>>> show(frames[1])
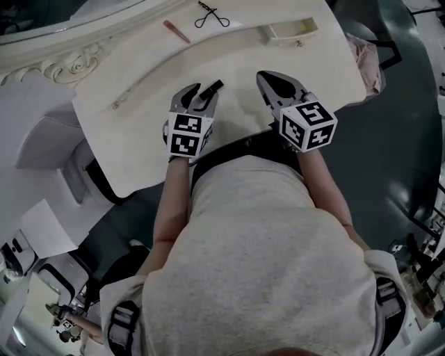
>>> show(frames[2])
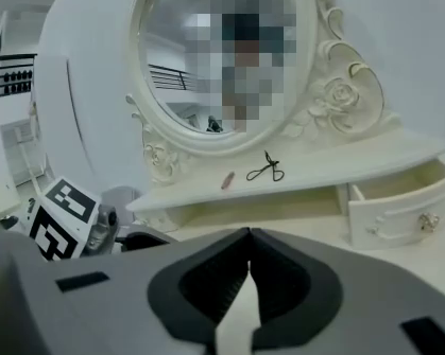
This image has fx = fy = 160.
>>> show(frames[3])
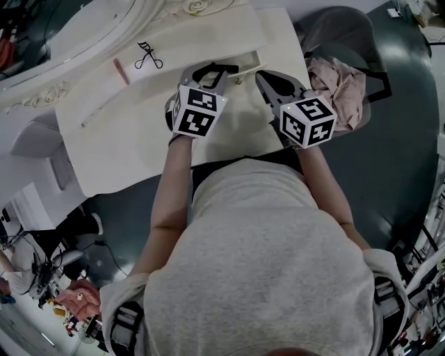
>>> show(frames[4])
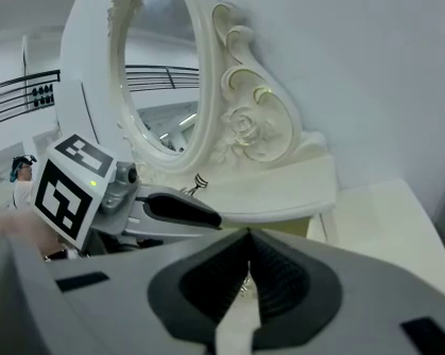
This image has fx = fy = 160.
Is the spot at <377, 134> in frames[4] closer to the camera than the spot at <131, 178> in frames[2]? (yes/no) Yes
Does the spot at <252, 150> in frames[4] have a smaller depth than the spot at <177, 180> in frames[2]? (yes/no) Yes
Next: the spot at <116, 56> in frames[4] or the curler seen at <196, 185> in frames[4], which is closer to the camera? The curler seen at <196, 185> in frames[4]
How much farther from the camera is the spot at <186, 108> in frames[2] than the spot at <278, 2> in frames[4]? 10.2 inches
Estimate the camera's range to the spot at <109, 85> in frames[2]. 22.5 inches
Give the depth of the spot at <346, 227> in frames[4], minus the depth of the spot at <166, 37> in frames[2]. -6.9 inches
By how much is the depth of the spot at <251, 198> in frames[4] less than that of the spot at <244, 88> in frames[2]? 3.4 inches
